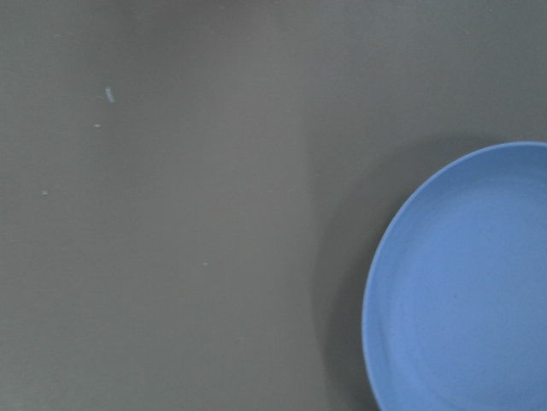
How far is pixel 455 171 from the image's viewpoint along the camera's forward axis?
0.255 meters

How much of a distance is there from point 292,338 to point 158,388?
0.089m

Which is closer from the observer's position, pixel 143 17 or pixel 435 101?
pixel 143 17

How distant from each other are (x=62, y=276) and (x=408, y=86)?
258 mm

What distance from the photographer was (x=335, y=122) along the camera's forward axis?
26.9 cm

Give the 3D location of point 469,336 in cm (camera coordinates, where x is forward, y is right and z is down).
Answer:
(26.9, 13.3, 8.7)

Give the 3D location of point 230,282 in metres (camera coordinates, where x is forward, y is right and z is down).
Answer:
(0.256, -0.028, 0.048)

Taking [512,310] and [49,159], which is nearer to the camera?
[49,159]

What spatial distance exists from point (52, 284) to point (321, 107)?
0.671 feet

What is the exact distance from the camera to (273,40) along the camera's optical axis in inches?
10.45

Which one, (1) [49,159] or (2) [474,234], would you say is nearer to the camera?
(1) [49,159]

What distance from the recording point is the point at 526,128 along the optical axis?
11.23 inches

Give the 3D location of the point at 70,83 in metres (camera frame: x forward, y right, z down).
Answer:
(0.249, -0.128, -0.078)

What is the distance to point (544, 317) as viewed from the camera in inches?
10.82

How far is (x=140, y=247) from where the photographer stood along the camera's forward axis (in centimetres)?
25.0

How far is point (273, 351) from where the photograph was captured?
0.846 ft

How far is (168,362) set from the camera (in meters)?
0.249

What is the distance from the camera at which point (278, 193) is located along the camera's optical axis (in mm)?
263

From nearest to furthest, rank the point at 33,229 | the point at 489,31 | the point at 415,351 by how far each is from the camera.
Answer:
the point at 33,229 < the point at 415,351 < the point at 489,31

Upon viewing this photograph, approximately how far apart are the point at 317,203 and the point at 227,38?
124mm

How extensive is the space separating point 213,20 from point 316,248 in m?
0.165

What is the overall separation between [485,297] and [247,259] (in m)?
0.165

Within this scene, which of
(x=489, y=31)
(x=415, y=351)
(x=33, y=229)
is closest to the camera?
(x=33, y=229)
